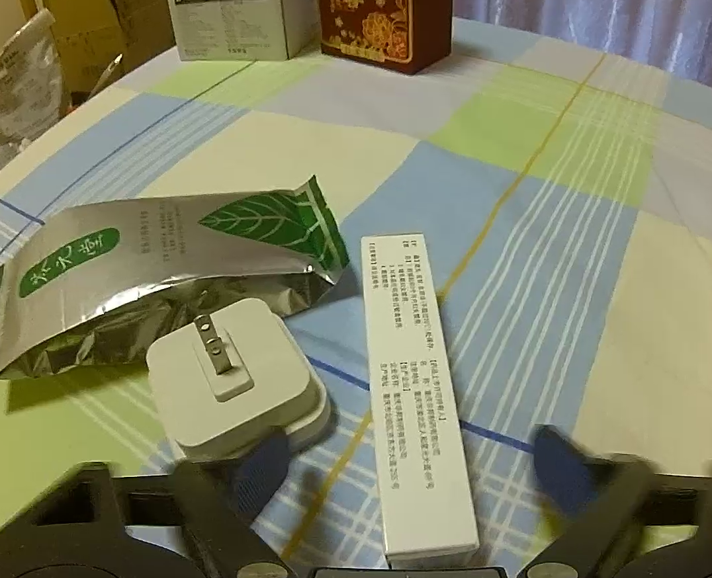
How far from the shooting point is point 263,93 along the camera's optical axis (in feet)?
1.265

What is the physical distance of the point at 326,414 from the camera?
180 millimetres

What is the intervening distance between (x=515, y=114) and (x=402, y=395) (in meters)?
0.271

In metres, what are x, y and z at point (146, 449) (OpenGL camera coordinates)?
(-0.087, -0.064, -0.183)

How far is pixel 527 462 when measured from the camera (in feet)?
0.551

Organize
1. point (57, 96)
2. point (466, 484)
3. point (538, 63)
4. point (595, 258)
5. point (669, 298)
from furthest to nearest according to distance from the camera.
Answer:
point (57, 96), point (538, 63), point (595, 258), point (669, 298), point (466, 484)

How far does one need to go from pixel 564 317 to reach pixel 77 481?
0.659ft

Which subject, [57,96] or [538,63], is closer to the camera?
[538,63]

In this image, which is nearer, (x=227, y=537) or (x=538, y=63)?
(x=227, y=537)

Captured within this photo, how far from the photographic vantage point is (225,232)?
0.220 metres

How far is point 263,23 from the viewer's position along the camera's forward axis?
1.334ft

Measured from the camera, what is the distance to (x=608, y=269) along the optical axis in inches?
9.02

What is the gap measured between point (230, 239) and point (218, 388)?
0.250ft

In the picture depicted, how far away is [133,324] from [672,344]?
0.240m

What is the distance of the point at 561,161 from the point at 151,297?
0.835 ft

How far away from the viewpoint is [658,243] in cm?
24.0

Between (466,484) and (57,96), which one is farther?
(57,96)

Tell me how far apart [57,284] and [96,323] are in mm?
35

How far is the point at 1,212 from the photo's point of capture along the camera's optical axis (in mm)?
318

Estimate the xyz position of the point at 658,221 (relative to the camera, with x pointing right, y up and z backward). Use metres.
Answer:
(0.177, 0.043, -0.252)

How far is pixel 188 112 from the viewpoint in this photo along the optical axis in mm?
378

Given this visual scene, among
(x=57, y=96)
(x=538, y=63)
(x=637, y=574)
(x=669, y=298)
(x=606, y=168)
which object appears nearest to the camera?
(x=637, y=574)

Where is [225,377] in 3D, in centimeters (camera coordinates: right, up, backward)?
(-4.6, -3.1, -17.0)
